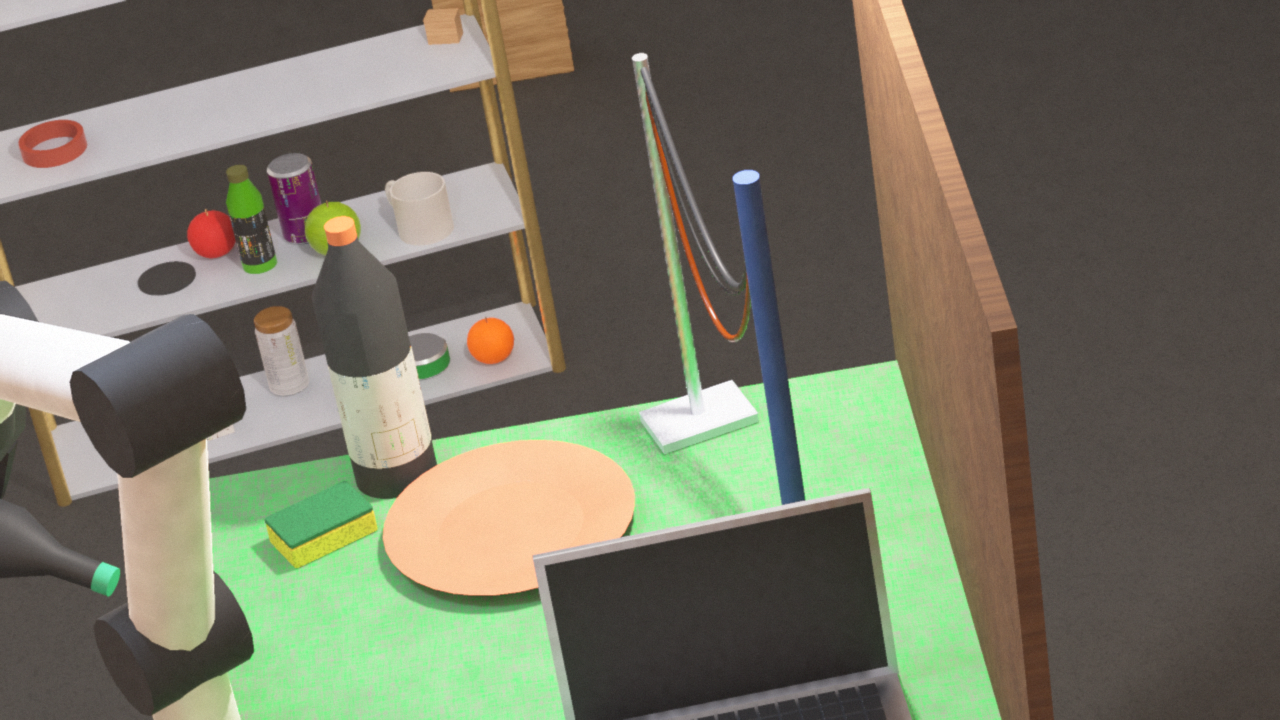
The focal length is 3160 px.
The camera depth at the sponge located at 321,524 is 3.22 metres.
Measured in 3D, the distance from the bottle located at 371,366 to the sponge located at 321,524 is 0.17 metres.
Between the spot at 406,356 and the spot at 788,559, the distance is 0.55 metres.
Straight-line distance, the plate located at 504,514 to the spot at 992,381: 0.90 metres.
Measured from the camera, the farther of the spot at 758,115 and the plate located at 504,514 is the spot at 758,115.
Measured point to point, the spot at 135,479 and the spot at 758,115 are 2.82 metres apart.
